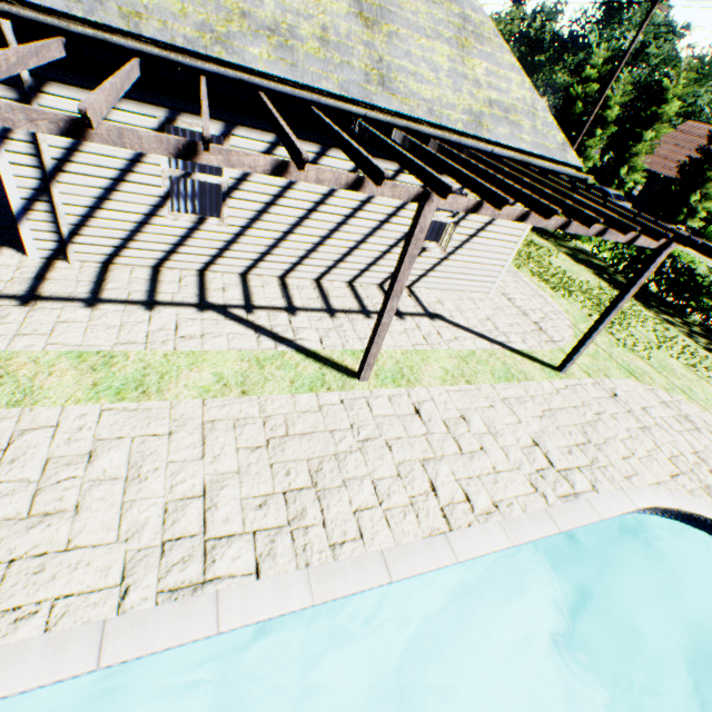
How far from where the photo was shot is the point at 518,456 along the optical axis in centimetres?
553

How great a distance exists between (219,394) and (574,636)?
7.67 m

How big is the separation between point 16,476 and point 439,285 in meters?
8.57

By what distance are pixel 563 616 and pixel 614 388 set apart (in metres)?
4.72

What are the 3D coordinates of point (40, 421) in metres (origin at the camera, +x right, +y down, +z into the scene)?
(-3.54, 0.73, 3.99)

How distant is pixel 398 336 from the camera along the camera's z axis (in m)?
7.20

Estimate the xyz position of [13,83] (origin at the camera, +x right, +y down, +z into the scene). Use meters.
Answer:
(-4.49, -3.57, 4.67)

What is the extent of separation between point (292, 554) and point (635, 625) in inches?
310

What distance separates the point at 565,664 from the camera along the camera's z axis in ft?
20.1

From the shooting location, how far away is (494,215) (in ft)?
14.9

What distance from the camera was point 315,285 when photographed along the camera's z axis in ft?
25.8

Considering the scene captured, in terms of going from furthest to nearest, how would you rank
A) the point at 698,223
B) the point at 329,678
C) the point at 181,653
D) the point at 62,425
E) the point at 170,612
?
the point at 698,223, the point at 329,678, the point at 62,425, the point at 181,653, the point at 170,612

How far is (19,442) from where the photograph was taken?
3.77 metres

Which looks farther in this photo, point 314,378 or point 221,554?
point 314,378

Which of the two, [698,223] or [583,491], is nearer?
[583,491]

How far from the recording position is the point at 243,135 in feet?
19.0

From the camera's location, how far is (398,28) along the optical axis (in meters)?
6.35

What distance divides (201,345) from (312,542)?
3393 millimetres

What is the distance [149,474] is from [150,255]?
447 cm

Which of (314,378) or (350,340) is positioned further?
(350,340)

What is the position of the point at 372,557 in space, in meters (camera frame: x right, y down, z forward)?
(0.17, 2.14, 3.77)

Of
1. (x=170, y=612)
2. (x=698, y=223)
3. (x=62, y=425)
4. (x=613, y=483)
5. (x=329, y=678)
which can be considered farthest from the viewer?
(x=698, y=223)

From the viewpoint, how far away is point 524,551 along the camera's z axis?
17.1 ft
